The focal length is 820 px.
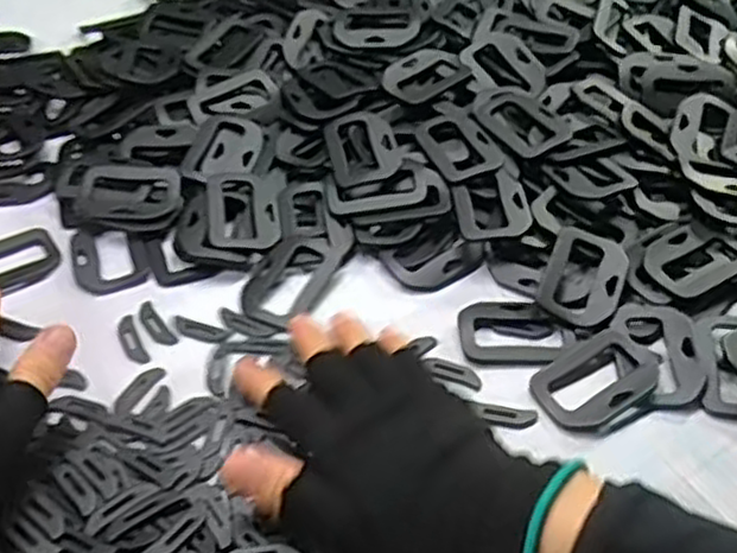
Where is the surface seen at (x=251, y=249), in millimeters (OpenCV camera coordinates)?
(-69, -16, 479)

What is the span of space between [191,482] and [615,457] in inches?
7.73

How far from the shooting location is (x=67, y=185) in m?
0.521

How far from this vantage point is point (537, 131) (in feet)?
1.710

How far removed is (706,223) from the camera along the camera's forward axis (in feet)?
1.575

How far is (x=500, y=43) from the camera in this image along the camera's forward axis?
0.581 meters

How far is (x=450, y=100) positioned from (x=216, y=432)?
294 mm

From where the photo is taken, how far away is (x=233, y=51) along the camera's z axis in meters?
0.611

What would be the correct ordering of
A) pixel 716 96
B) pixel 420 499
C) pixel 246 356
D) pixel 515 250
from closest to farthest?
1. pixel 420 499
2. pixel 246 356
3. pixel 515 250
4. pixel 716 96

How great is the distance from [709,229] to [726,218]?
0.047 ft

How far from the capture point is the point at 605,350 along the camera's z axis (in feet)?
1.402

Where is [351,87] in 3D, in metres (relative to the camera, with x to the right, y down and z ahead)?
(-0.011, -0.128, 0.554)

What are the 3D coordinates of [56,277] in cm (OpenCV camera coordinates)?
(-18.2, 0.0, 47.6)

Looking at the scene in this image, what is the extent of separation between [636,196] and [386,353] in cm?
19.0

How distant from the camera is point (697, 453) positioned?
38.5cm

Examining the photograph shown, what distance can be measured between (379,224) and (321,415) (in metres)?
0.155

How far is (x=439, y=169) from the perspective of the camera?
0.506m

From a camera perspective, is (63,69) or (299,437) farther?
(63,69)

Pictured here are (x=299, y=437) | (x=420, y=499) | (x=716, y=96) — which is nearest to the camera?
(x=420, y=499)

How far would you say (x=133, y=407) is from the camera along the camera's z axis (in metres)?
0.408

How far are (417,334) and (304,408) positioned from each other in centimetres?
8.9

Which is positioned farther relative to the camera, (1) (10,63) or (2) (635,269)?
(1) (10,63)

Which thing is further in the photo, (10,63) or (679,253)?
(10,63)
